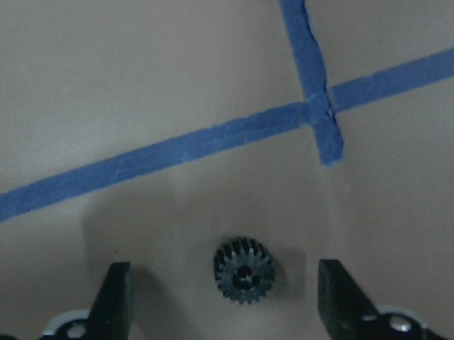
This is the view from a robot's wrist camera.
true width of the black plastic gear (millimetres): 22
